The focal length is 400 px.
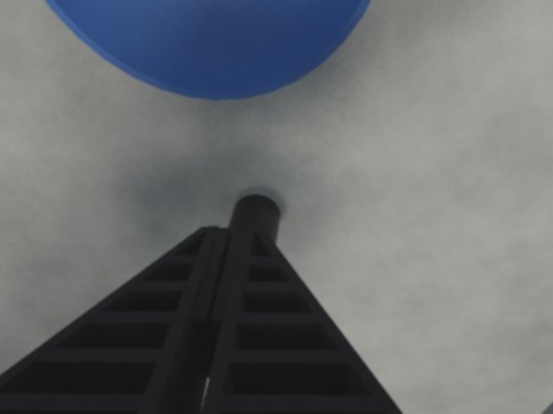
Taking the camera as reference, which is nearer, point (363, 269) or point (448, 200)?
point (448, 200)

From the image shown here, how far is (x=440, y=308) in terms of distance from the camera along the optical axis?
26.1cm

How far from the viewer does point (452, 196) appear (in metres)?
0.210

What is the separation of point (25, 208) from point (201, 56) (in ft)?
0.496

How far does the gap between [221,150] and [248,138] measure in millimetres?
16

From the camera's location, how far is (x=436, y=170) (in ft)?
0.665

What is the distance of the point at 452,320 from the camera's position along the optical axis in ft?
0.873

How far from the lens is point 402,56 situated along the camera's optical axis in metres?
0.173

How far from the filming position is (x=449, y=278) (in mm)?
245

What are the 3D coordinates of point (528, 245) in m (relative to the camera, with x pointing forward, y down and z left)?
(0.224, 0.023, -0.148)

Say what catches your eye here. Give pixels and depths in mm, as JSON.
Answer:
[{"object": "cylinder", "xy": [256, 214], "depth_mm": 208}]

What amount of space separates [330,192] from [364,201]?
0.79 inches

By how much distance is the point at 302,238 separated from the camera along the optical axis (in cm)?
23.8

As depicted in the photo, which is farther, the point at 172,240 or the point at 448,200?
the point at 172,240

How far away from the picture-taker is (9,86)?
202 mm

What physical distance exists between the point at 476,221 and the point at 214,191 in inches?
5.80

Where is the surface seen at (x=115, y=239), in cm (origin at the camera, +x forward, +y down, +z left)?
(25.3, 2.0, 9.6)
